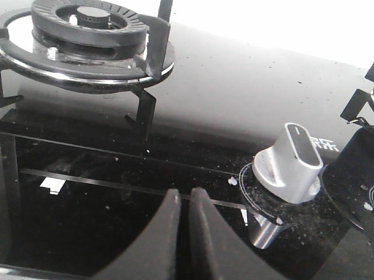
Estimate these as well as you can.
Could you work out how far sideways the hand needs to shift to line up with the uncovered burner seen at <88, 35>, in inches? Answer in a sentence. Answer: Relative to the jaws, the side-to-side position of the uncovered burner seen at <88, 35> is 3.4 in to the left.
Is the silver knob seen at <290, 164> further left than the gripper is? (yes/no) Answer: no
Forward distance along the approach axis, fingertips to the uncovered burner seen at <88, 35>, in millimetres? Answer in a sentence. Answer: The approach-axis offset between the TCP and the uncovered burner seen at <88, 35> is 174 mm.
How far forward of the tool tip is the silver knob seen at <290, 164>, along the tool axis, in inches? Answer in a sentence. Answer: The approach depth from the fingertips to the silver knob seen at <290, 164> is about 1.9 in.
